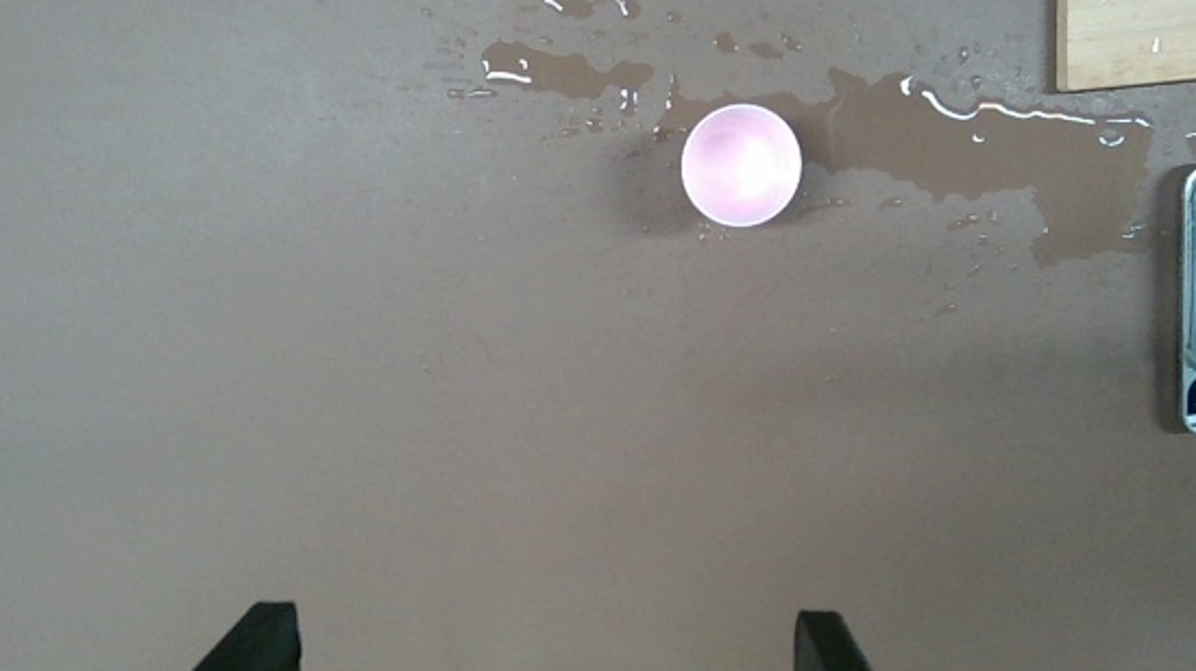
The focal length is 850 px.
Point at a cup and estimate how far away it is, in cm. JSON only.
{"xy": [737, 162], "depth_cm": 56.2}
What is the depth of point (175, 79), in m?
0.620
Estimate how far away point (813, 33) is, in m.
0.598
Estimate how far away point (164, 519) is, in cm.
69.3
